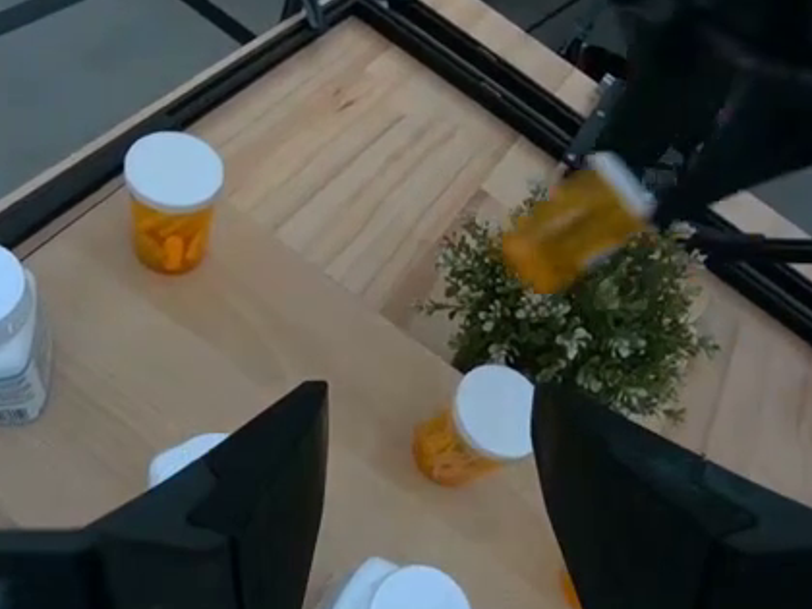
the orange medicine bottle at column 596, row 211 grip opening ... 4 centimeters
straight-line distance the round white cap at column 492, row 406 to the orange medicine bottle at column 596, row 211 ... 10 centimeters
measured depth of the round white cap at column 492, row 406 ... 29 centimeters
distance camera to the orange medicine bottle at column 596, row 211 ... 29 centimeters
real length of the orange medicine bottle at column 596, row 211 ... 7 centimeters
